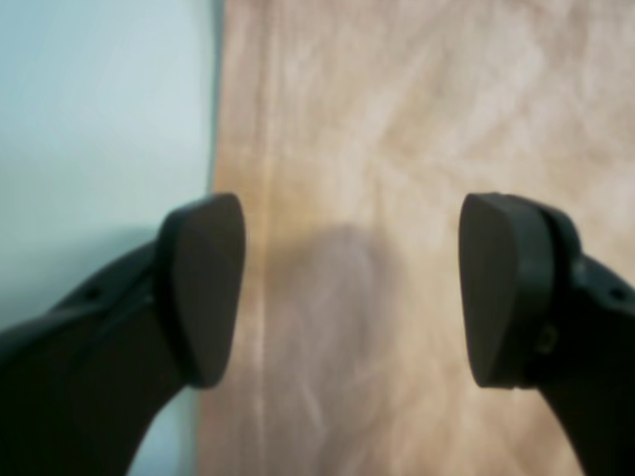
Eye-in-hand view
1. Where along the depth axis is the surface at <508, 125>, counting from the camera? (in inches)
~6.2 in
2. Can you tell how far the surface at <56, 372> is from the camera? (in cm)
~6.6 cm
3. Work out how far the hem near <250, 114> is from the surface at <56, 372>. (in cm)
~12.6 cm
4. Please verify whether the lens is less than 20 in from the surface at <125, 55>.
yes
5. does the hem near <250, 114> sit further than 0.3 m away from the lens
no
